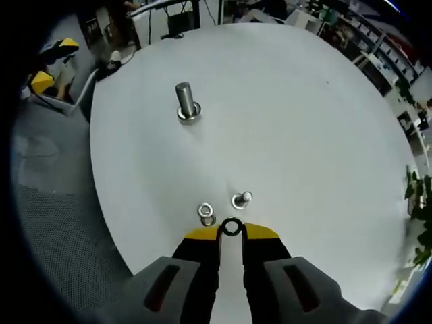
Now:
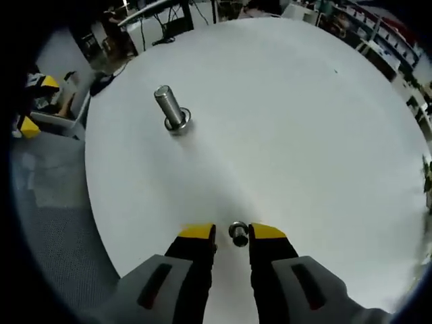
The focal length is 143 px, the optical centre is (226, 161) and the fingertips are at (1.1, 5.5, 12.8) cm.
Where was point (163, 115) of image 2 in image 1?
[178, 106]
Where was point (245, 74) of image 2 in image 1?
[247, 78]
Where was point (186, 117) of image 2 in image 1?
[197, 110]
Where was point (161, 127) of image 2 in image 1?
[172, 117]
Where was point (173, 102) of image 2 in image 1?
[189, 97]
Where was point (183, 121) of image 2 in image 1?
[194, 113]
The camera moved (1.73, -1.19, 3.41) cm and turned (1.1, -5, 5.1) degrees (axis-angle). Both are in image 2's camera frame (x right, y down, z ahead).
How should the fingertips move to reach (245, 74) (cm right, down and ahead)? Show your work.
In image 1: (247, 78)
Lens distortion: too large to triangulate
Depth by eye: about 21.2 cm
Right of the camera: about 3.2 cm
Down from the camera: about -15.0 cm
From the fingertips = (right, down, depth) - fingertips = (3.2, -15.0, 21.2) - (1.1, 5.5, 12.8) = (2.1, -20.5, 8.4) cm
Between the fingers? no
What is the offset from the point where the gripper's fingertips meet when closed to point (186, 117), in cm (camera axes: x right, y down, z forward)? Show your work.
In image 1: (197, 110)
Lens distortion: small
Corrected for the turn = (197, 110) rotated by (-1.1, 5, -5.1) degrees = (206, 116)
Shift in x = 206 - 186 = 20 px
Pixels from centre = 206 - 226 = -20 px
Depth = (focal length * move right - pixels from centre * move ahead) / shift = (143 * 1.73 - (-20) * 3.41) / 20 = (247.39 - (-68.2)) / 20 = 315.59 / 20 = 15.8 cm
Right of the camera: about -4.7 cm
Down from the camera: about -5.2 cm
From the fingertips = (right, down, depth) - fingertips = (-4.7, -5.2, 15.8) - (1.1, 5.5, 12.8) = (-5.8, -10.7, 3.0) cm
Between the fingers? no
